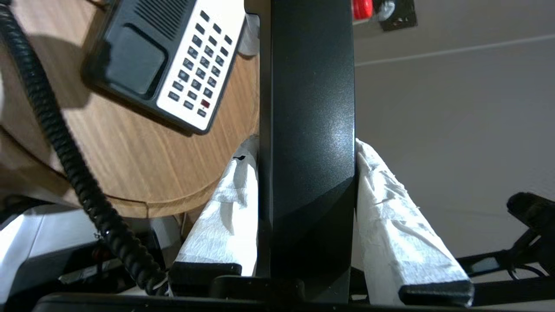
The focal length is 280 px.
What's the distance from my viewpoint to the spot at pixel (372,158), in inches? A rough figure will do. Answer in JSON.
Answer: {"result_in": 4}
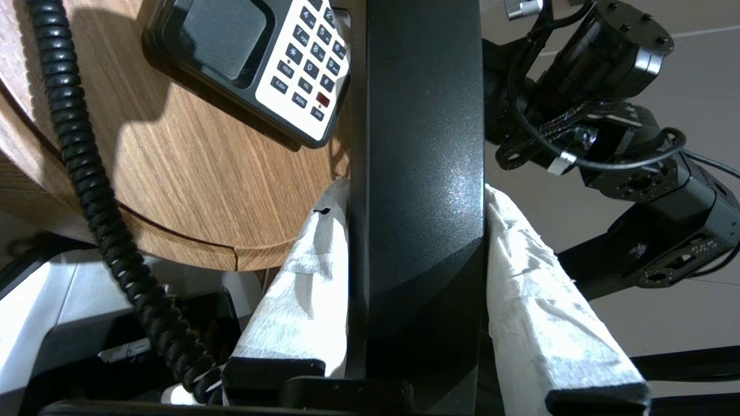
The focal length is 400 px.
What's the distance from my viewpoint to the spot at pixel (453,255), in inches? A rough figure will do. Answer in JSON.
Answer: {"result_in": 4}
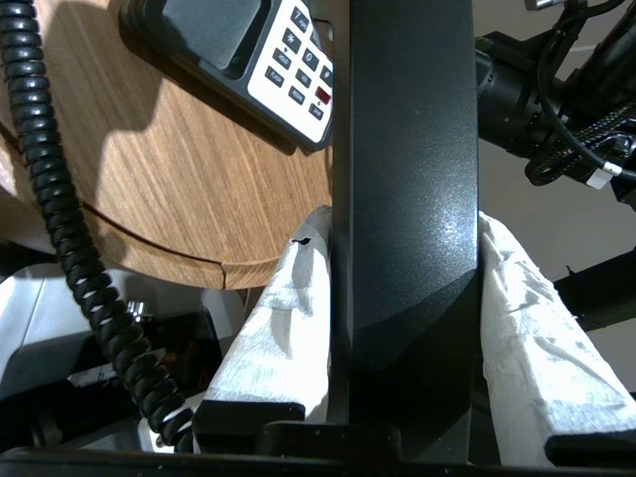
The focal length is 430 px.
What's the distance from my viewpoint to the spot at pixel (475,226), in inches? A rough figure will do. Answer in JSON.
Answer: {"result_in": 4}
